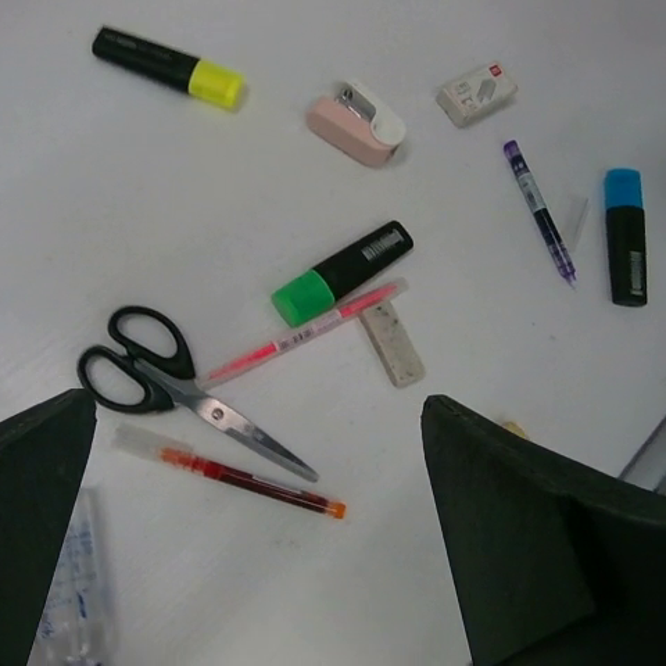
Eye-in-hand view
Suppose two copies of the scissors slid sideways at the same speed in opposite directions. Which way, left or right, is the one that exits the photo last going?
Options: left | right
right
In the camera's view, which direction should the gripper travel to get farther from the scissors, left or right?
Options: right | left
right
